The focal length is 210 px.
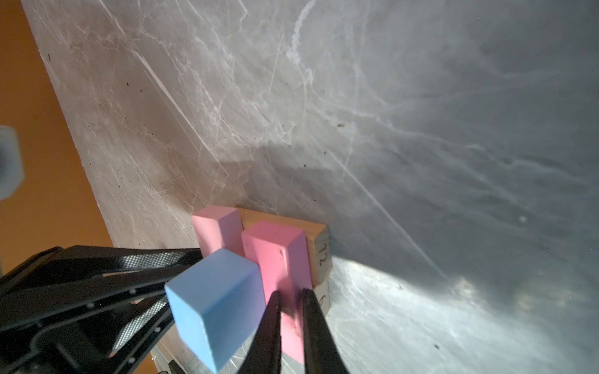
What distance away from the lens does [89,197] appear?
18.30 inches

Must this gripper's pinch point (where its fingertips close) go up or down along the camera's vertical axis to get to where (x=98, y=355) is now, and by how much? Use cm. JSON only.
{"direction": "down", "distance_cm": 3.5}

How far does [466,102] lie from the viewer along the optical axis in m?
0.063

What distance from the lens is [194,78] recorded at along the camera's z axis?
136 mm

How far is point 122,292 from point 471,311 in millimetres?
154

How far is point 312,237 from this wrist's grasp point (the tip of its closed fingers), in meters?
0.028

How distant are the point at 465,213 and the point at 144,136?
9.98 inches

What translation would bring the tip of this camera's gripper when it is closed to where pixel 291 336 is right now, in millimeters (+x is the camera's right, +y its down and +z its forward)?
(1, 17, 3)

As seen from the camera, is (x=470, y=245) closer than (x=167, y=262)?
Yes

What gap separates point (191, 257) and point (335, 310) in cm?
9.3

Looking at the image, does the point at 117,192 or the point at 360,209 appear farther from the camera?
the point at 117,192

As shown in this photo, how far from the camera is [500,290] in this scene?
0.232 ft

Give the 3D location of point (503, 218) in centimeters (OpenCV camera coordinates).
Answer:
(6.5, 1.1, 6.5)

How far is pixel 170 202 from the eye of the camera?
0.216 m

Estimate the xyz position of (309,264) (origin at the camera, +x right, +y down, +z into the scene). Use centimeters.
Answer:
(0.8, 3.6, 9.8)

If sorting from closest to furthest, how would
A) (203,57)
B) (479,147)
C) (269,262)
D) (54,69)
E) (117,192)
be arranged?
(479,147), (269,262), (203,57), (117,192), (54,69)

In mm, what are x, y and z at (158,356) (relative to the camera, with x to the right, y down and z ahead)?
(-347, 424, 543)

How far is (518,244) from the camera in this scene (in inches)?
2.54

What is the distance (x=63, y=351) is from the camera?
96mm

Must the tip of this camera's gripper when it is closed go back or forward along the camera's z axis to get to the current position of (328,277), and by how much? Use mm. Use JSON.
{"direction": "forward", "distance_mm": 20}

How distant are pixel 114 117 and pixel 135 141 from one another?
0.173ft

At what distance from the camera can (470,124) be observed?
0.064m

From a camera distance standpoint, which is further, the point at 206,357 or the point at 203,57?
the point at 203,57

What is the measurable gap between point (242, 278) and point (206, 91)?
107 millimetres

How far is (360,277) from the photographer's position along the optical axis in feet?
0.337

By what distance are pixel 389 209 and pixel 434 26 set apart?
59 millimetres

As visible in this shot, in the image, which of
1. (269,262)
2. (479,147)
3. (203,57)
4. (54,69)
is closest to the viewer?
(479,147)
